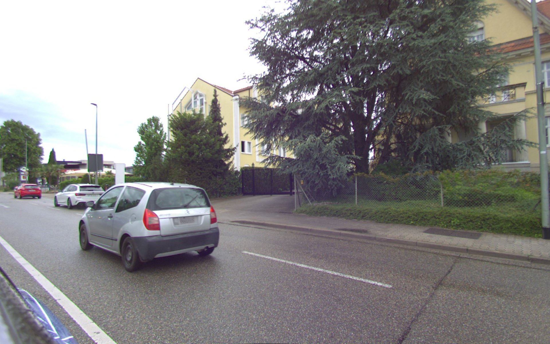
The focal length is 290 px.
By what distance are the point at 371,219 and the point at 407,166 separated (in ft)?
13.7

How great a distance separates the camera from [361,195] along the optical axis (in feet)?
44.9

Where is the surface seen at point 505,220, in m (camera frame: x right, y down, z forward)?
(6.07, 1.25, 7.40)

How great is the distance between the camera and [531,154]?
1709 centimetres

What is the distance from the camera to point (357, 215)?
33.3ft

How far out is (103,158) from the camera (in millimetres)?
26658

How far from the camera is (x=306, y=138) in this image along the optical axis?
39.9 feet

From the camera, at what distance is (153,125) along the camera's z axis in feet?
150

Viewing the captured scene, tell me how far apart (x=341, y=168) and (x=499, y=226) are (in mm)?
4707

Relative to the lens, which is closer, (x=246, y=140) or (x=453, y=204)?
(x=453, y=204)

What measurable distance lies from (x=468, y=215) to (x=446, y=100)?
5.17 metres

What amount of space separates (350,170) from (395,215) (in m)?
2.00

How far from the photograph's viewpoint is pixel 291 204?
15025mm

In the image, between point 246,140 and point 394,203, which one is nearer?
point 394,203

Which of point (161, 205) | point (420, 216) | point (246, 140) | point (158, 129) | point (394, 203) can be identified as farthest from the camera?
point (158, 129)

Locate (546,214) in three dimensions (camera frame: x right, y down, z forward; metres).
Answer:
(6.99, 1.08, 7.25)

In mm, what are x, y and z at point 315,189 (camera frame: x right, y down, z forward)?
(2180, 860, 14044)

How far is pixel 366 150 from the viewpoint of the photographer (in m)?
15.0

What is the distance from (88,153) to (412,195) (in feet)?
106

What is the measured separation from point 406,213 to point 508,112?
1247 centimetres

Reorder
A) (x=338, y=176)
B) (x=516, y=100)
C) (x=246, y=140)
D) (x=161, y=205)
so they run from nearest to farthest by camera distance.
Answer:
(x=161, y=205)
(x=338, y=176)
(x=516, y=100)
(x=246, y=140)

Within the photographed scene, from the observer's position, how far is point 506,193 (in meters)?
8.21

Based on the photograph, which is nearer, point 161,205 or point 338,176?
point 161,205
